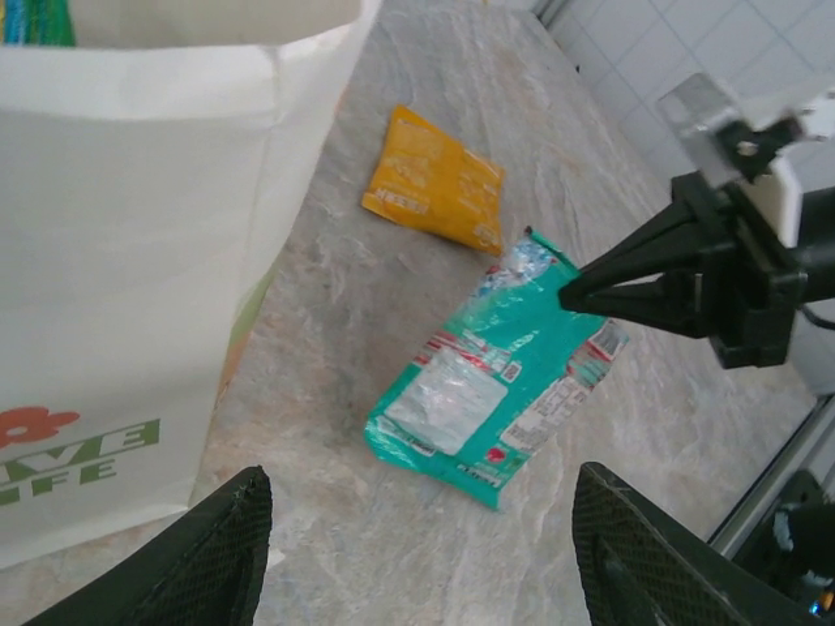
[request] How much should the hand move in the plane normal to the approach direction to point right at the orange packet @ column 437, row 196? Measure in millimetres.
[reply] Right by 16mm; down by 42mm
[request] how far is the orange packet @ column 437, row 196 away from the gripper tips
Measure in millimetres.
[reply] 384mm
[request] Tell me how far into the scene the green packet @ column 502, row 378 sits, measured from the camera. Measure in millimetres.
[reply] 304mm
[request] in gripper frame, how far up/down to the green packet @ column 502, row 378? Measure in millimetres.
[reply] Down by 100mm
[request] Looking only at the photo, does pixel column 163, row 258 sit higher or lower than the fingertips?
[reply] Higher
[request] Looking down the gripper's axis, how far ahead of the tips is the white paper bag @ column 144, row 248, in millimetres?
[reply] 17mm
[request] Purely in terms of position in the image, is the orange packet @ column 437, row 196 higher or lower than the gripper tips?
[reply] Higher
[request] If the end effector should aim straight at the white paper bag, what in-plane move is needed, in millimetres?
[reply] Left by 51mm; up by 42mm
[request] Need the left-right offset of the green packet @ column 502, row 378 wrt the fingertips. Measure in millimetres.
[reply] Right by 50mm
